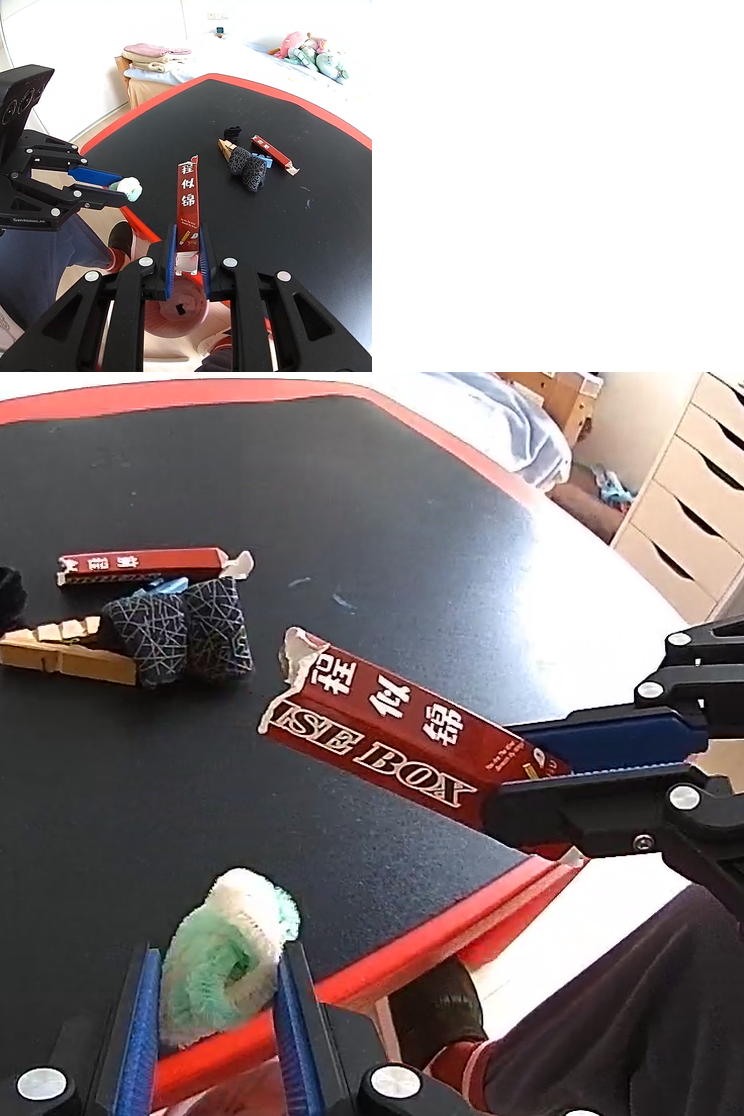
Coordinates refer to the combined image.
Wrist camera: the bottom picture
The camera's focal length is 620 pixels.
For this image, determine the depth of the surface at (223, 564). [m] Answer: It's about 0.289 meters away.
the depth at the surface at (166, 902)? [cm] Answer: Depth: 18.7 centimeters.
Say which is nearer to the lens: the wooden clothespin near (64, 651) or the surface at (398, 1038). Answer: The wooden clothespin near (64, 651) is closer.
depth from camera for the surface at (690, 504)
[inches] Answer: Estimated at 52.9 inches.
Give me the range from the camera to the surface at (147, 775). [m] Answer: 0.215 meters.
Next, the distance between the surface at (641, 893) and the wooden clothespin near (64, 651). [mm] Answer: Roughly 942 millimeters.
